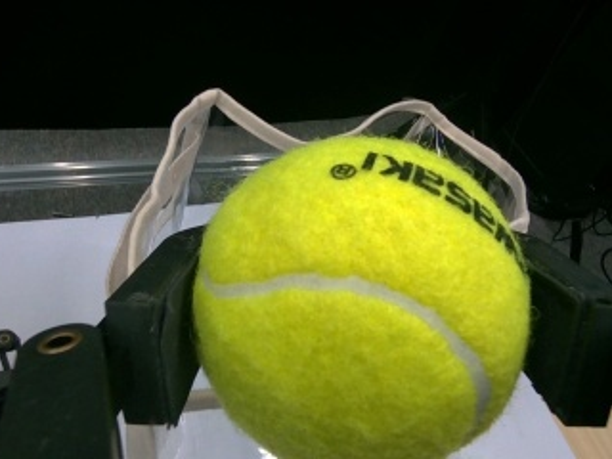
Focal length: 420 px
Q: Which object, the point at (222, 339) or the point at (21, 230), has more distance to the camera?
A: The point at (21, 230)
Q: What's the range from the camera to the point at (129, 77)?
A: About 117.5 centimeters
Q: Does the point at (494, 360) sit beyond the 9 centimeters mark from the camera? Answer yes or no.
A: No
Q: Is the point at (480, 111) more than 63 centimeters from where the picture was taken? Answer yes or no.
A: Yes
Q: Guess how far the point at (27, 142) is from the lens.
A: About 128.1 centimeters
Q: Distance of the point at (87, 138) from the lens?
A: About 133.4 centimeters
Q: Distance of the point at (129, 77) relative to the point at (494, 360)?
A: About 131.0 centimeters
